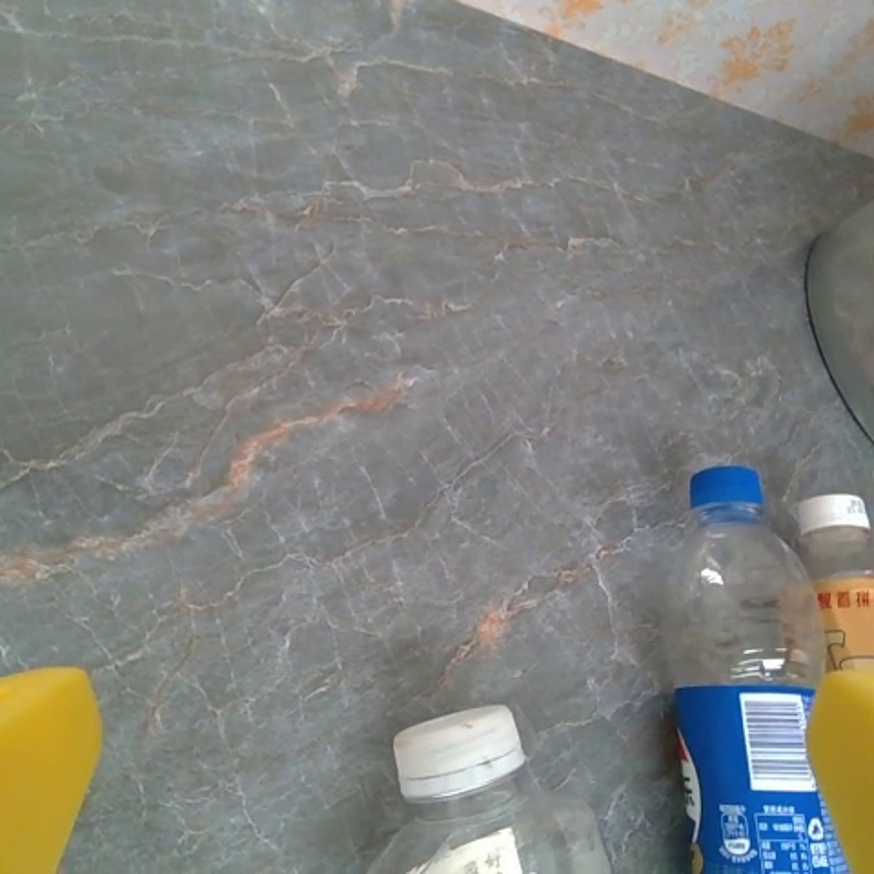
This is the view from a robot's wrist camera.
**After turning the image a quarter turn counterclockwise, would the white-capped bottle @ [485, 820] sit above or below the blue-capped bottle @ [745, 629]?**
below

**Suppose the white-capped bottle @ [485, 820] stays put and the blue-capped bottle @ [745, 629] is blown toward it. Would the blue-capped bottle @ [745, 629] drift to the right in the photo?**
no

